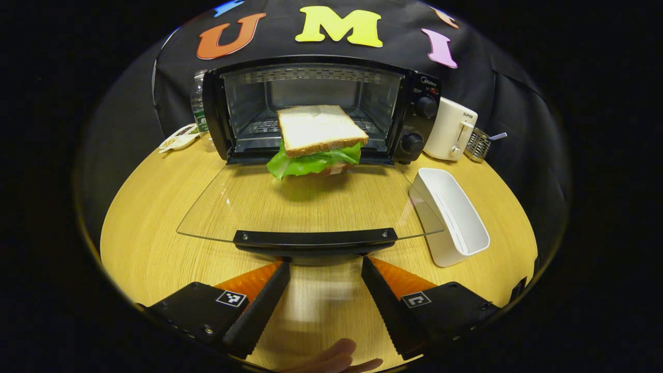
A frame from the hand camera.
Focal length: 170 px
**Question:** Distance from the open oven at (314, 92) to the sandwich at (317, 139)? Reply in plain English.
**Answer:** Straight-line distance, the sandwich at (317, 139) to the open oven at (314, 92): 0.256 m.

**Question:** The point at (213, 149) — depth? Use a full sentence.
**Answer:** The z-distance from the camera to the point at (213, 149) is 0.271 m.

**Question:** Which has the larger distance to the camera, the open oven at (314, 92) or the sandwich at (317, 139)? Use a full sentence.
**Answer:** When the open oven at (314, 92) and the sandwich at (317, 139) are compared by camera distance, the farther is the open oven.

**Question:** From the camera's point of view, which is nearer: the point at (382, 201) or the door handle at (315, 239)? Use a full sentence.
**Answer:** From the camera's viewpoint, the closer of the point at (382, 201) and the door handle at (315, 239) is the door handle at (315, 239).

